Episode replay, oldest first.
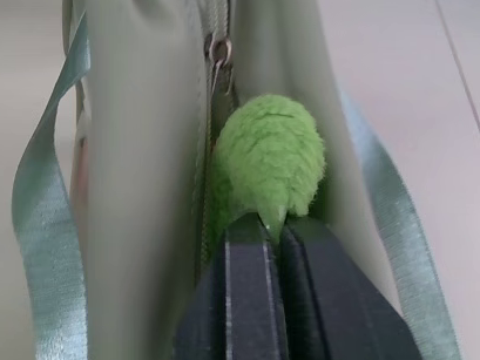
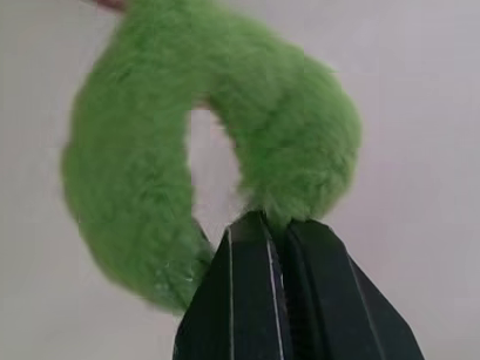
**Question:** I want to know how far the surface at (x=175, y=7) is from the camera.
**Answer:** 4.0 in

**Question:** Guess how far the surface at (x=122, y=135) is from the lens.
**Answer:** 3.7 in

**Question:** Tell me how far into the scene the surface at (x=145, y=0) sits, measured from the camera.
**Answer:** 4.0 in

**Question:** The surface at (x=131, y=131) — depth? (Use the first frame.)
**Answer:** 4.0 in

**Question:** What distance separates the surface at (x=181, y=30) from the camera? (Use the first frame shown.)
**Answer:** 4.8 in

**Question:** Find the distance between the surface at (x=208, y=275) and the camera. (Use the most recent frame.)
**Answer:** 2.9 in

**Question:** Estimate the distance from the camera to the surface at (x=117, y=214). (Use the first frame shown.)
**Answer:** 3.7 in

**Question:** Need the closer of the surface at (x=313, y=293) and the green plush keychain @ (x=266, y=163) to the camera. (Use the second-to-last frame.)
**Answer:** the surface at (x=313, y=293)

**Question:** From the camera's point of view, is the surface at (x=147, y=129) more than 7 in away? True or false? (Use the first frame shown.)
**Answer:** false

